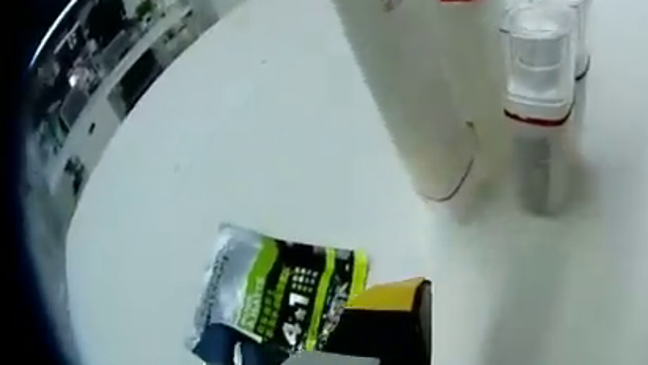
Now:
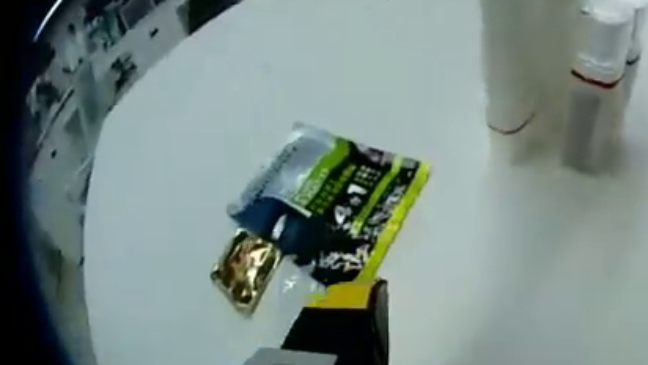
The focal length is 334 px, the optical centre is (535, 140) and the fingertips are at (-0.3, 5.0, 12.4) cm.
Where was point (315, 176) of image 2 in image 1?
[253, 289]
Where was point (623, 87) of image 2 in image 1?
[574, 114]
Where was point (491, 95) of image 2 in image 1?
[411, 162]
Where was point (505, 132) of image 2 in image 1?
[440, 199]
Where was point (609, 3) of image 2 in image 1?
[537, 7]
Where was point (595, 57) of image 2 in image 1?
[532, 89]
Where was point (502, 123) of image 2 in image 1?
[435, 188]
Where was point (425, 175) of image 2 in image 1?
[364, 266]
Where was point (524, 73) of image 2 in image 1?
[444, 123]
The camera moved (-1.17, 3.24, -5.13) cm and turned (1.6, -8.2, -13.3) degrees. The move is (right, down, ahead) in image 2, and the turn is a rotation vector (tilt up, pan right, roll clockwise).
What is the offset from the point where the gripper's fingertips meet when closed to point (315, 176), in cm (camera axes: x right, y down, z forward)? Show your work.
Same point in image 1: (253, 289)
Lens distortion: too large to triangulate
Estimated depth: about 22.2 cm
Right of the camera: about -17.5 cm
Down from the camera: about 2.8 cm
From the fingertips = (right, down, depth) - fingertips = (-17.5, 2.8, 22.2) - (-0.3, 5.0, 12.4) = (-17.2, -2.2, 9.8) cm
Would the fingertips close on that exact spot? no
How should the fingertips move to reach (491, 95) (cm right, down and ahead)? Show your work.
Same point in image 1: (411, 162)
Lens distortion: small
Without the rotation = (411, 162) rotated by (-1.6, 8.2, 13.3) degrees = (460, 148)
Shift in y = 148 - 95 = 53 px
Pixels from centre = 148 - 140 = 8 px
Depth = (focal length * move down - pixels from centre * move ahead) / shift = (334 * 3.24 - 8 * (-5.13)) / 53 = (1082.16 - (-41.04)) / 53 = 1123.2 / 53 = 21.2 cm
Right of the camera = (x - centre x) * depth / focal length = (491 - 535) * 21.2 / 334 = -2.8 cm
Down from the camera = (y - centre y) * depth / focal length = (95 - 140) * 21.2 / 334 = -2.9 cm
From the fingertips = (right, down, depth) - fingertips = (-2.8, -2.9, 21.2) - (-0.3, 5.0, 12.4) = (-2.5, -7.9, 8.8) cm
Would the fingertips close on that exact spot? no
